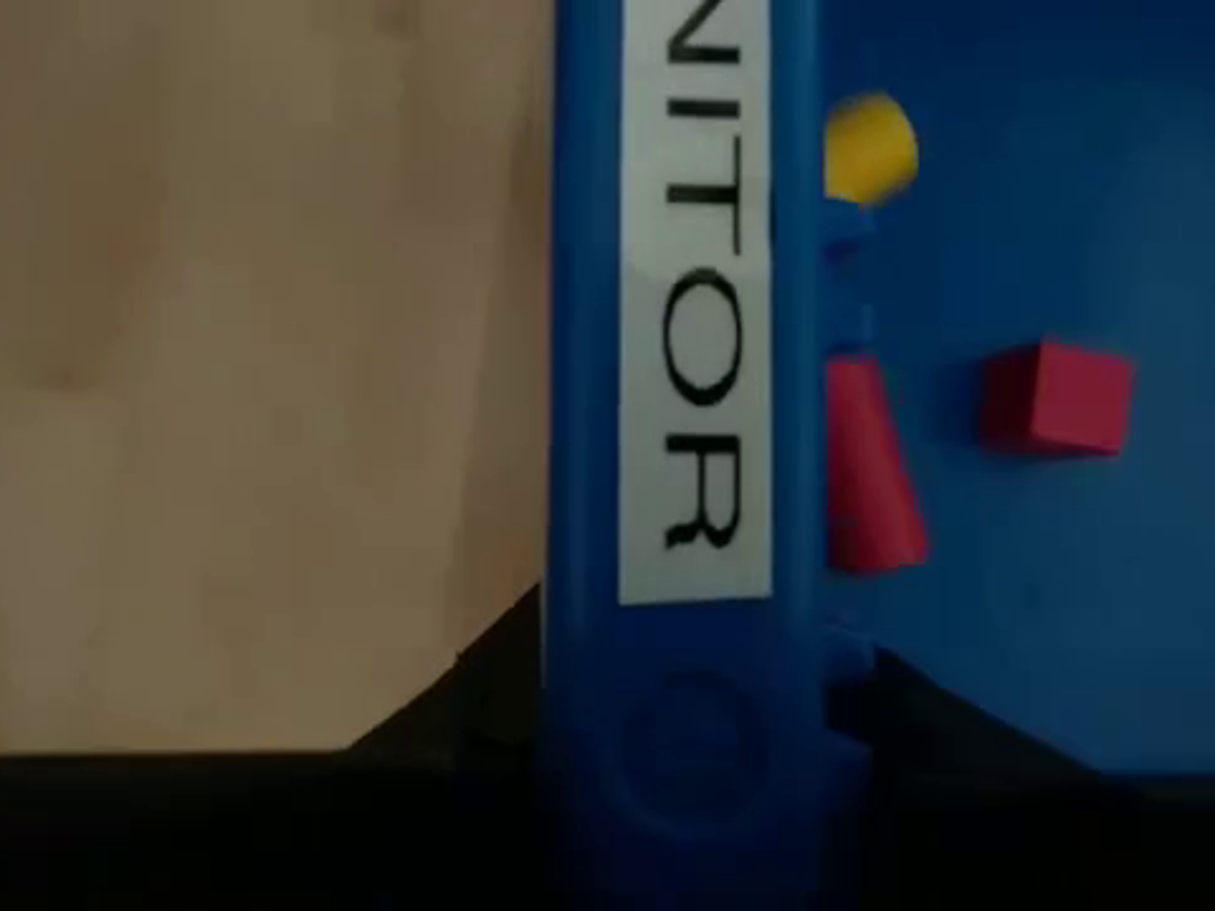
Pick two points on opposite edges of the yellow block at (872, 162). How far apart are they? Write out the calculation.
Real span ≈ 3.0 cm
Edges: (872, 94), (872, 203)
Span in the image = 203 - 94 = 109 px
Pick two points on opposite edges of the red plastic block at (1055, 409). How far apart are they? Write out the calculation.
Real span ≈ 3.2 cm
Edges: (1052, 453), (1062, 344)
Span in the image = sqrt((1062 - 1052)^2 + (453 - 344)^2) = 109 px
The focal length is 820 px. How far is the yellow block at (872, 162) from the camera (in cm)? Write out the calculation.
Depth = focal length * real span / span in the image = 820 * 3.0 / 109 = 22.6 cm
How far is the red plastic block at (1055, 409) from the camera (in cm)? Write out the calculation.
Depth = focal length * real span / span in the image = 820 * 3.2 / 109 = 24.1 cm
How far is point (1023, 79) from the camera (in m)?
0.278
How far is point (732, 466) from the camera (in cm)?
6.3
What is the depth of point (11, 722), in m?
0.285
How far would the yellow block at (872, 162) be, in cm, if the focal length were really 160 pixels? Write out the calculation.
Depth = focal length * real span / span in the image = 160 * 3.0 / 109 = 4.4 cm
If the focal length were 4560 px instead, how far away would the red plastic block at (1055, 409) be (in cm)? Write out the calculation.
Depth = focal length * real span / span in the image = 4560 * 3.2 / 109 = 133.9 cm
